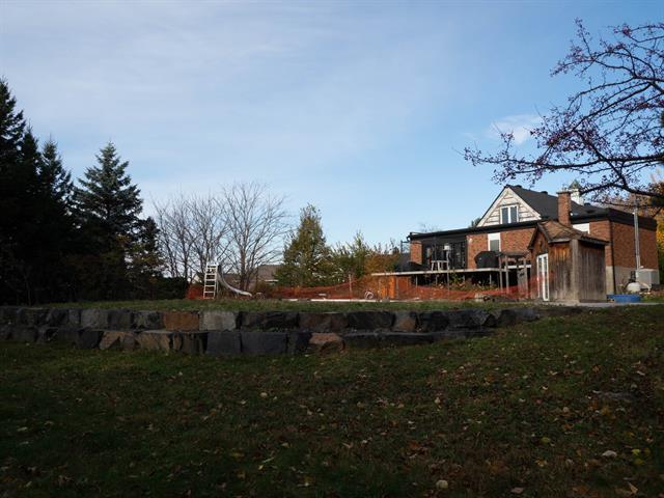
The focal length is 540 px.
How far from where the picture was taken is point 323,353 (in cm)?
819

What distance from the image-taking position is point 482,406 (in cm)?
555

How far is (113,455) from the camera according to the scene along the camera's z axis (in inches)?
184

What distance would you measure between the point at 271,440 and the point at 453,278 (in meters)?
24.5

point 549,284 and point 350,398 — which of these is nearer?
point 350,398

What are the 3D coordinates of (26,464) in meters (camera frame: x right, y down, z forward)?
(-2.58, 1.82, 4.54)

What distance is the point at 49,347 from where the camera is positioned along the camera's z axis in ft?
33.8

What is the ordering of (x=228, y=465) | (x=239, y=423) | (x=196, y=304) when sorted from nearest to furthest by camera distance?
(x=228, y=465)
(x=239, y=423)
(x=196, y=304)

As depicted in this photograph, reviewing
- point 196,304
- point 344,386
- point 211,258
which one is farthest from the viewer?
point 211,258

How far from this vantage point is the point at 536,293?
19.5 meters

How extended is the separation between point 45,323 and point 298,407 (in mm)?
8014

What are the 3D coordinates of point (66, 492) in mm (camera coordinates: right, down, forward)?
(-1956, 1795, 3963)

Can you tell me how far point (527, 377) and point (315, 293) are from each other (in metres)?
14.3

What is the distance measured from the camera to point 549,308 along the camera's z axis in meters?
9.75

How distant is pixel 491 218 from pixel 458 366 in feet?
100

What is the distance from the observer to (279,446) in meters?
4.82

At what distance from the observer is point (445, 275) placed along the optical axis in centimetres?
3075

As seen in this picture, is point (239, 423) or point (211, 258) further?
point (211, 258)

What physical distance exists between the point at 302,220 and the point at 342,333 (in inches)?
995

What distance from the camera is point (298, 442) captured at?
4.89m

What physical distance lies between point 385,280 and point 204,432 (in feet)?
66.2

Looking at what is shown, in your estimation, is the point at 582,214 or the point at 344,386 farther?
the point at 582,214

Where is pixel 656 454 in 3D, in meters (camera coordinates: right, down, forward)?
(2.61, 1.66, 4.33)
